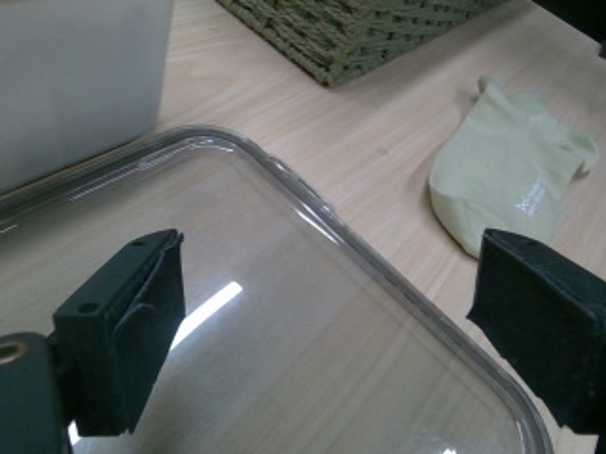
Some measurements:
Q1. Where along the depth axis is the spot at [428, 165], counting from the camera, in cm? Format: JSON
A1. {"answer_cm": 23.7}

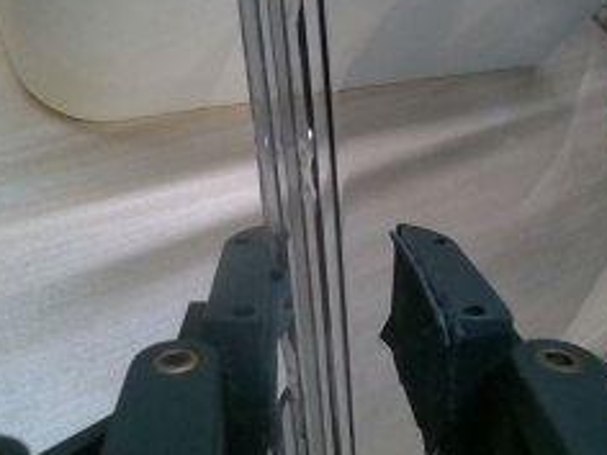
Q2. Where along the depth axis is the spot at [186, 60], counting from the camera, in cm? Format: JSON
A2. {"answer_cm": 16.9}

